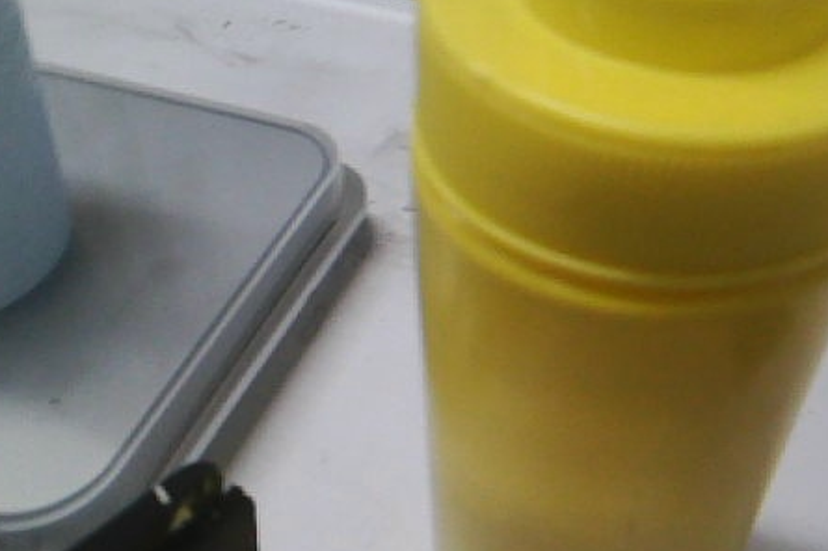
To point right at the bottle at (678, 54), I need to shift 0.5 inches to the right and 2.3 inches up.
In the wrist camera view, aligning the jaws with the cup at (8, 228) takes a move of 5.1 inches to the left and 0.1 inches up.
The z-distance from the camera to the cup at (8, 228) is 8.6 inches.
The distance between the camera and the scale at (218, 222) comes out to 10.3 inches.
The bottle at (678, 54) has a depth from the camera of 3.7 inches.
